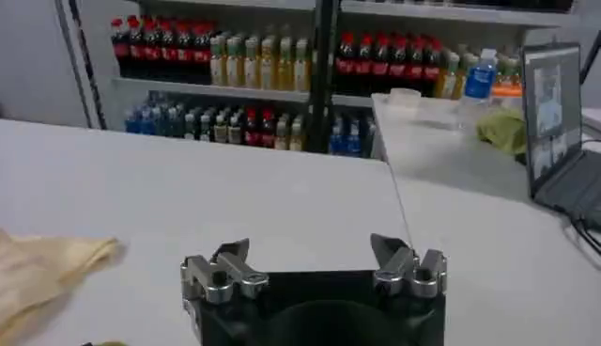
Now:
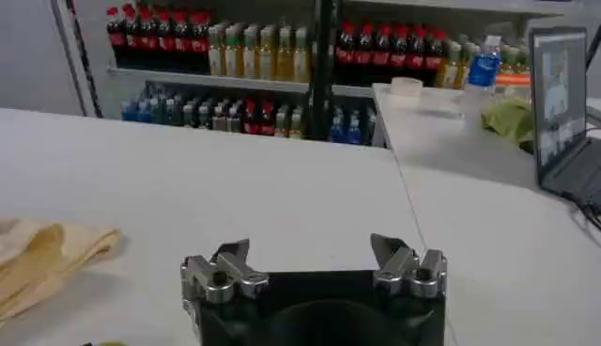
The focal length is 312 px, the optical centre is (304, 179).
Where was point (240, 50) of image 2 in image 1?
[242, 60]
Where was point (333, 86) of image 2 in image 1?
[333, 96]
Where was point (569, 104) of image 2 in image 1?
[563, 117]
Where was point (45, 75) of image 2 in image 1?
[51, 83]
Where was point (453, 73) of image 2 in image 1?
[451, 84]
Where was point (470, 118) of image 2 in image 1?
[467, 130]
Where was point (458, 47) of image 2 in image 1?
[457, 58]
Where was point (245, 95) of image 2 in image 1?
[246, 104]
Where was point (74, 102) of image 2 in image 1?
[79, 110]
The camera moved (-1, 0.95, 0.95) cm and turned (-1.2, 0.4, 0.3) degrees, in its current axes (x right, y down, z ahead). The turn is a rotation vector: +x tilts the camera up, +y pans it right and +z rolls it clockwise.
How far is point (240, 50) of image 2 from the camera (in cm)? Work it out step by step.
In image 1: (242, 60)
Lens distortion: small
Corrected for the turn = (242, 60) rotated by (1.2, -0.4, -0.3) degrees = (239, 53)
Shift in y = 53 - 50 = 3 px, too small to triangulate
Estimated depth: about 129.5 cm
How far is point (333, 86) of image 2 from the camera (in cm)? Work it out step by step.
In image 1: (333, 96)
Lens distortion: small
Corrected for the turn = (333, 96) rotated by (1.2, -0.4, -0.3) degrees = (331, 89)
Shift in y = 89 - 86 = 3 px, too small to triangulate
Estimated depth: about 127.4 cm
